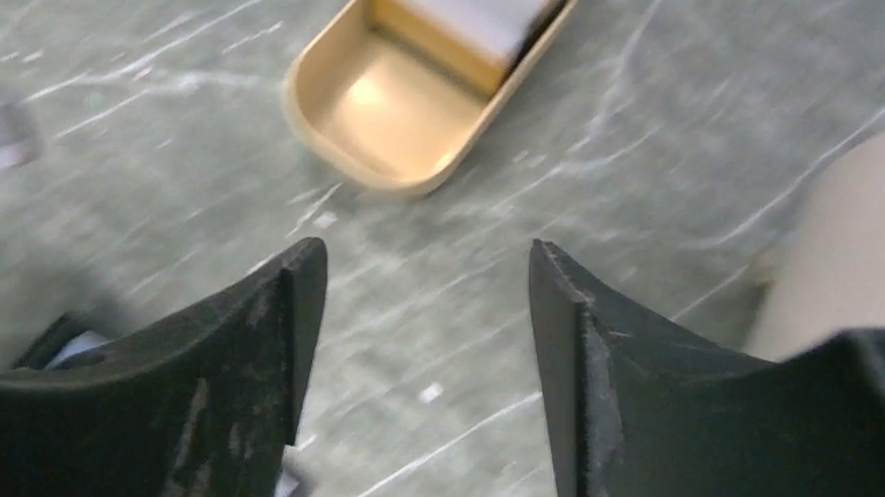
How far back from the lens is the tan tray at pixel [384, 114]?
Estimated at 35.6 centimeters.
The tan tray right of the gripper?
No.
